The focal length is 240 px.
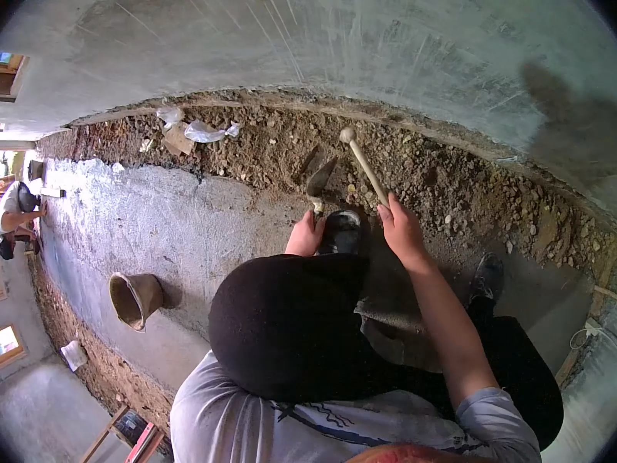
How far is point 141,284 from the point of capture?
0.709 meters

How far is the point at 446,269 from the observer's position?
0.646 m

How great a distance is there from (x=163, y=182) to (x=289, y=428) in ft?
2.976

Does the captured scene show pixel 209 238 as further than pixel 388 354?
Yes

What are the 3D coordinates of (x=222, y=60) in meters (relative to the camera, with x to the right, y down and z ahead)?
(-0.172, -0.344, 0.362)

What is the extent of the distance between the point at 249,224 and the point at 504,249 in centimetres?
86.5

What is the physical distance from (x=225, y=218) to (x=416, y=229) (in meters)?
0.580

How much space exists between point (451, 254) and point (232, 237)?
70.6cm

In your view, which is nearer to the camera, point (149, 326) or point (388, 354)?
point (388, 354)

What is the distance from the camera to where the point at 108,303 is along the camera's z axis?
955 mm

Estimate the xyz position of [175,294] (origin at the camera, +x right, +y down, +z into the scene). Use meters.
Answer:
(-0.544, 0.256, 0.843)

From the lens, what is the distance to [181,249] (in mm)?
808

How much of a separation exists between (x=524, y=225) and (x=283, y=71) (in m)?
0.877

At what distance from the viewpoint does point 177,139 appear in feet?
2.463

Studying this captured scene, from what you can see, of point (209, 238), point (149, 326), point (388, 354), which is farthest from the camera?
point (149, 326)

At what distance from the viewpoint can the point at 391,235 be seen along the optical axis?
0.469 metres

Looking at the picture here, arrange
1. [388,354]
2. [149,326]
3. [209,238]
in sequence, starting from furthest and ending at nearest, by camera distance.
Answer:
1. [149,326]
2. [209,238]
3. [388,354]

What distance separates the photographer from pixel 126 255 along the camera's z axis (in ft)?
2.886

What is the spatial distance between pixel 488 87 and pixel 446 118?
0.193 meters

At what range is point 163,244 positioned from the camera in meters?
0.822

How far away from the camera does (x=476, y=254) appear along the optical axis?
62.1 cm

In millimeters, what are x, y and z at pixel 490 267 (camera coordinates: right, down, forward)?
(593, 117, 604)

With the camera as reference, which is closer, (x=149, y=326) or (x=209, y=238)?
(x=209, y=238)
